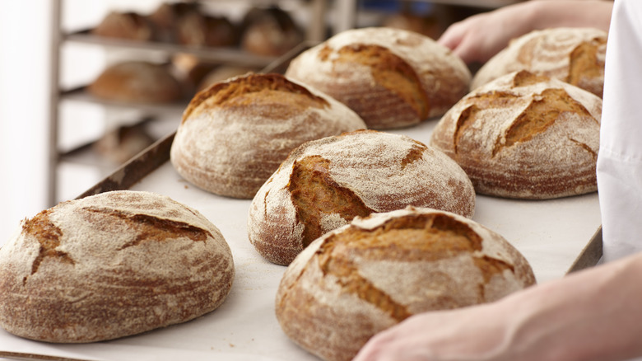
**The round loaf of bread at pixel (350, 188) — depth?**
1.013 m

